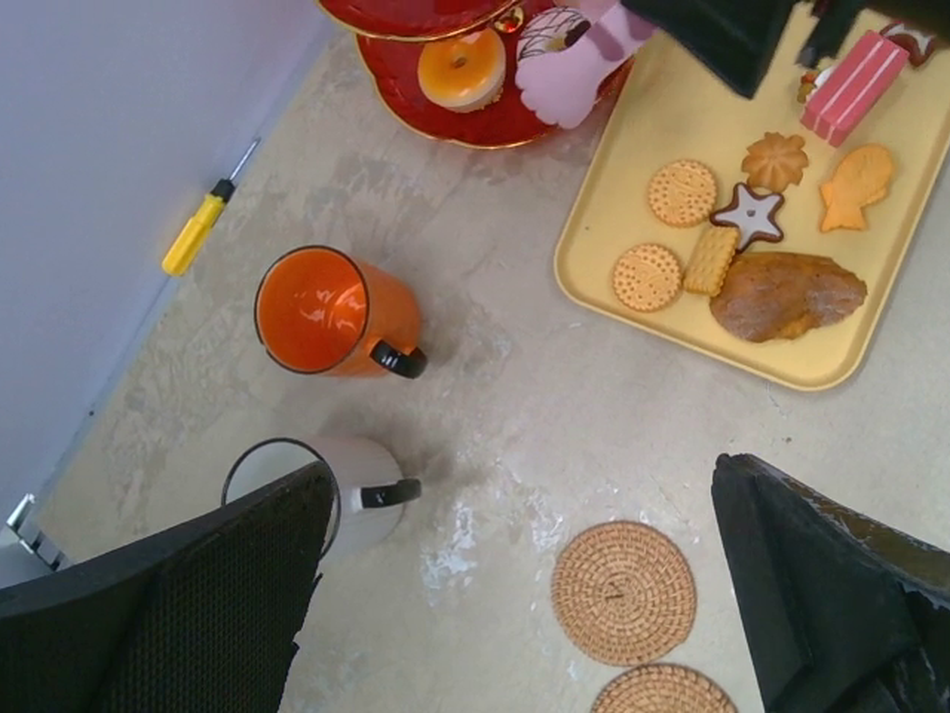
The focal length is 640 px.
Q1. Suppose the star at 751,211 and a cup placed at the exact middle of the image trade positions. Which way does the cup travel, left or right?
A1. right

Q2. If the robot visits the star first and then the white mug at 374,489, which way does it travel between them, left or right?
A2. left

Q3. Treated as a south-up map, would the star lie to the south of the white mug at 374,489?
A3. yes

